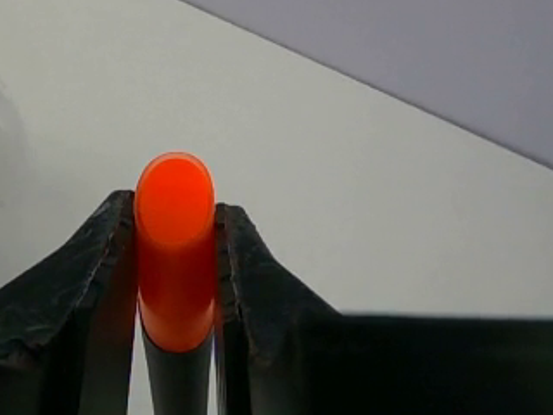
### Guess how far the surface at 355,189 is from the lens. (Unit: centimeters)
51.9

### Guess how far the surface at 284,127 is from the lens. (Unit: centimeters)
47.2

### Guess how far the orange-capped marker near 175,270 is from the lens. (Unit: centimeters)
11.7

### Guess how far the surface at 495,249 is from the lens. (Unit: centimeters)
64.4

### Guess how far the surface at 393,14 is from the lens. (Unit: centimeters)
40.6

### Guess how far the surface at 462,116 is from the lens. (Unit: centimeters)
58.8

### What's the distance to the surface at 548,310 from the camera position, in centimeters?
70.6

